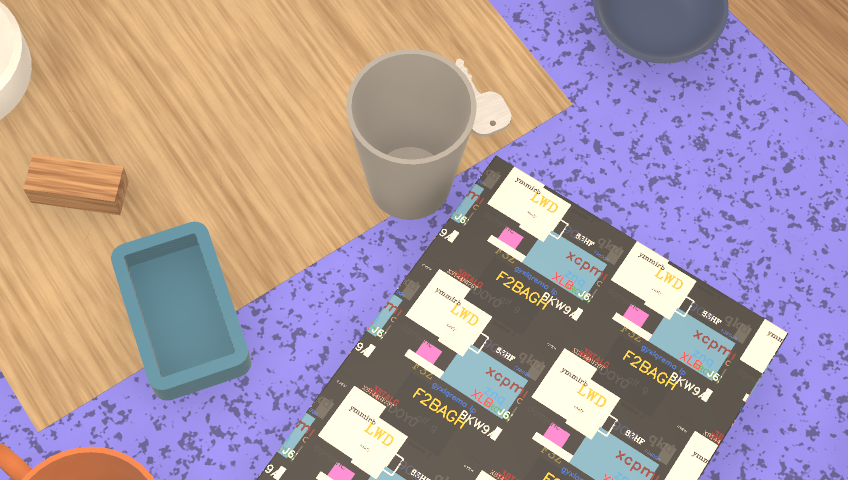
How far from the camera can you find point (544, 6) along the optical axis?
3.208ft

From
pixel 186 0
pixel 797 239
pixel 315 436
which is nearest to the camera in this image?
pixel 315 436

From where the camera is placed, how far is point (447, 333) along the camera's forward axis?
82.8 cm

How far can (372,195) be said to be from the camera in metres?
0.911

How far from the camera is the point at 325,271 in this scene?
2.957 ft

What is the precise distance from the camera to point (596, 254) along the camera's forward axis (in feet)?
2.783

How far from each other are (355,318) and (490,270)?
0.315ft

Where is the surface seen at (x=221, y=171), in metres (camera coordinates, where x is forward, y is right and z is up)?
(0.926, -0.126, 0.043)

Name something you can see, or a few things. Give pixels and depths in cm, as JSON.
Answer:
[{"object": "key", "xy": [487, 109], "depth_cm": 94.2}, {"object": "block", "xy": [76, 184], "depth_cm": 89.8}]

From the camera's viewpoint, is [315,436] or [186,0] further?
[186,0]

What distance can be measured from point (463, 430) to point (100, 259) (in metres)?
0.254

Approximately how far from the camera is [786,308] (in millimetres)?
897

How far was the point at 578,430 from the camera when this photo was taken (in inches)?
31.78

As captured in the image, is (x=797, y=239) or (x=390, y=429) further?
(x=797, y=239)

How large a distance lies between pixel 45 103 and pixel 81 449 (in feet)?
0.871

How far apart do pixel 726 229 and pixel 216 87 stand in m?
0.334

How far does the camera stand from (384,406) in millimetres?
811

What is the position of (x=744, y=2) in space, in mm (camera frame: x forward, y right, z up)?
(1995, 431, 319)
